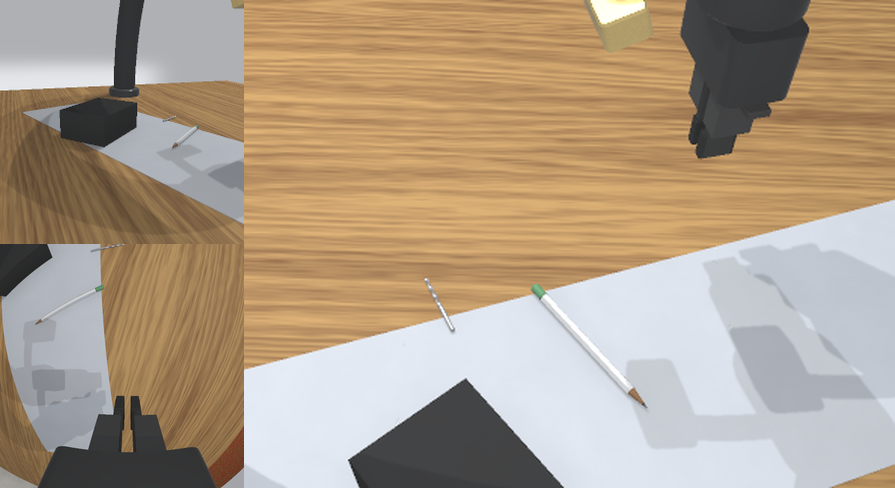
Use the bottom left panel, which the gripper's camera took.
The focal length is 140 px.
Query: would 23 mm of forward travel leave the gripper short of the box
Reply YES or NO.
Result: YES
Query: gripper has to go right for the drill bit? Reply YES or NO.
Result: NO
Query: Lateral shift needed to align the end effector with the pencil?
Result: 85 mm to the left
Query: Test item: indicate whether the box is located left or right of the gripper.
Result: Left
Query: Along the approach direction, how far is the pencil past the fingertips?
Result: ~77 mm
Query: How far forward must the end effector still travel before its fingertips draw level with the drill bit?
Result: ~83 mm
